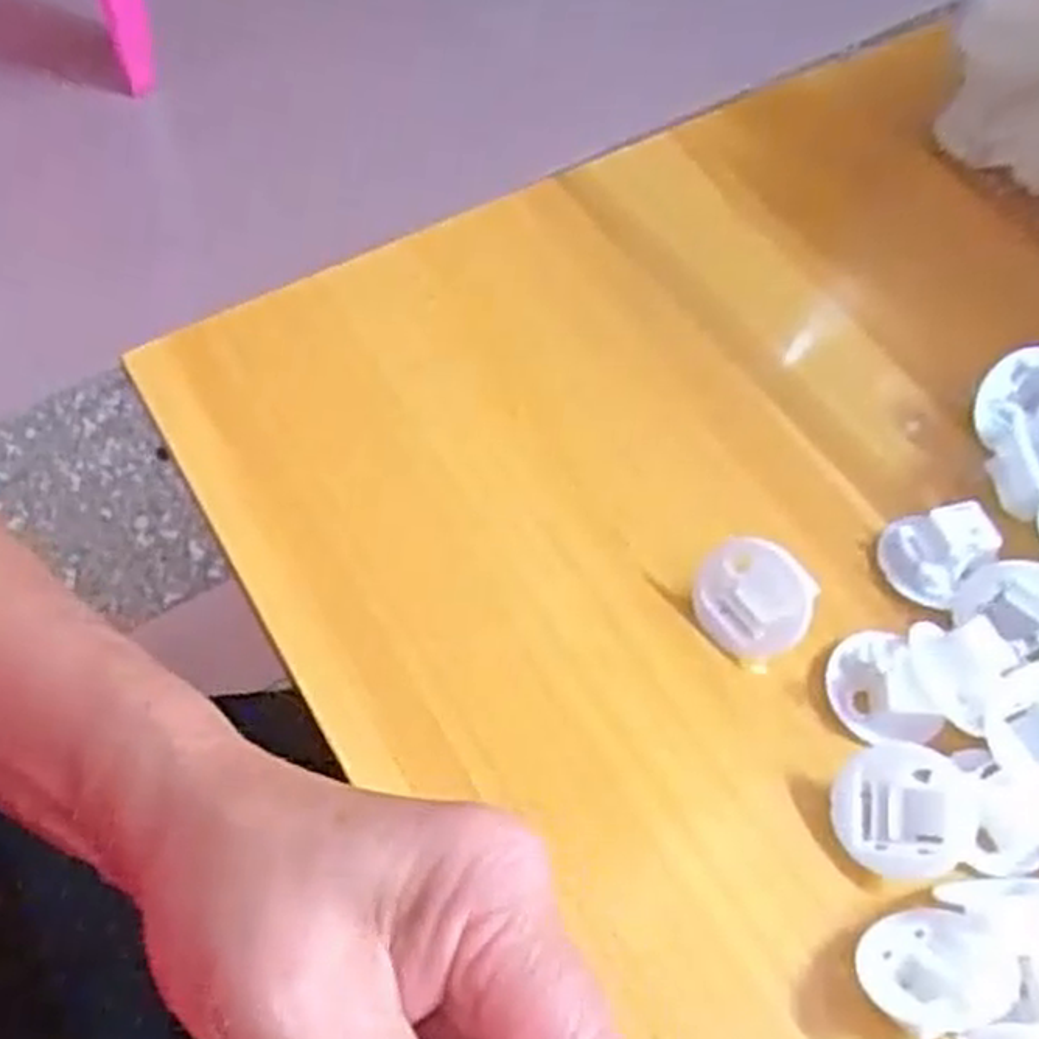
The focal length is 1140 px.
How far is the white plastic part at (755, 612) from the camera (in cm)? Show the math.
Edge pixels: (708, 554), (798, 644)
Physical span ≈ 3.6 cm
Span in the image = √((798 - 708)² + (644 - 554)²) = 127 px
Depth = focal length × physical span / span in the image = 1140 × 3.6 / 127 = 32.3 cm
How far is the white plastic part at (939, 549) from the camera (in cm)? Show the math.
Edge pixels: (979, 502), (894, 591)
Physical span ≈ 3.5 cm
Span in the image = √((979 - 894)² + (591 - 502)²) = 123 px
Depth = focal length × physical span / span in the image = 1140 × 3.5 / 123 = 32.4 cm
